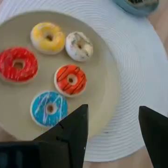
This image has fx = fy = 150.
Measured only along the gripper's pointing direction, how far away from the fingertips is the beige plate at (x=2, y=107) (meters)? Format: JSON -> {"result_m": 0.059}
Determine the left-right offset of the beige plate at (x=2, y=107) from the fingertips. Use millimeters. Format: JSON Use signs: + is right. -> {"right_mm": -126}
